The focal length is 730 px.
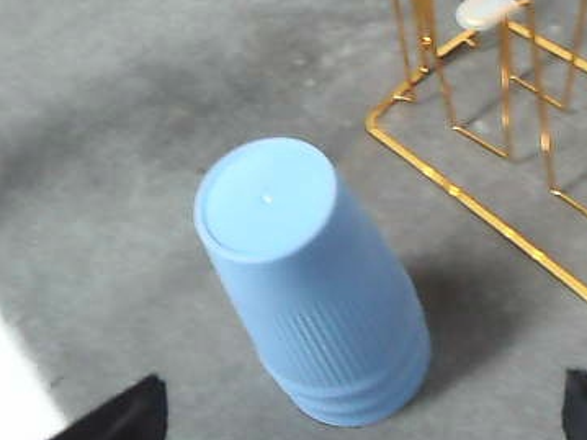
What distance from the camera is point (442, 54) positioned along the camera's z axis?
49.8cm

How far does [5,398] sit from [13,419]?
0.054ft

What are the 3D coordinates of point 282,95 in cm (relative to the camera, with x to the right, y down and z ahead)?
(-0.8, -8.8, 52.3)

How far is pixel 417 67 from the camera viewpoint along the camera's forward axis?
19.82 inches

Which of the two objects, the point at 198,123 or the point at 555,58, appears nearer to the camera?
the point at 555,58

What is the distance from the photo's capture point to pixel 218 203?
285mm

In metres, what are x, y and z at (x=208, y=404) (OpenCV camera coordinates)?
(-0.046, 0.100, 0.406)

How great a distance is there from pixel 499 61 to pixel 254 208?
0.278 meters

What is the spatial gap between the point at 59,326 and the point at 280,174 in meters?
0.241

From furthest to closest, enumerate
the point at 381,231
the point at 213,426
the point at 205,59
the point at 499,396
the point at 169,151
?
the point at 205,59 → the point at 169,151 → the point at 381,231 → the point at 213,426 → the point at 499,396

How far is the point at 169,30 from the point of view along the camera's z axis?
0.598 meters

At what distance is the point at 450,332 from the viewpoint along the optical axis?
15.30 inches

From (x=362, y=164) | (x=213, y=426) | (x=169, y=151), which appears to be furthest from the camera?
(x=169, y=151)

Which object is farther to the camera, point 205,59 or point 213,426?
point 205,59

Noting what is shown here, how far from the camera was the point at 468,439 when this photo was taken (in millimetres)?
356

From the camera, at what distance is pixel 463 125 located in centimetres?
46.6

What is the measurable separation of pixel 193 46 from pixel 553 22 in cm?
26.8

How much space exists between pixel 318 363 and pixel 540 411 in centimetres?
12.0

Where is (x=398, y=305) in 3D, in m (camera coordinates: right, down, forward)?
(0.047, 0.038, 0.326)

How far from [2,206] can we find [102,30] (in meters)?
0.175

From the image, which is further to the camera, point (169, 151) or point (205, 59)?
point (205, 59)

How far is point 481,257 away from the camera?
0.409m

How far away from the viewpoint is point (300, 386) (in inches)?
13.38
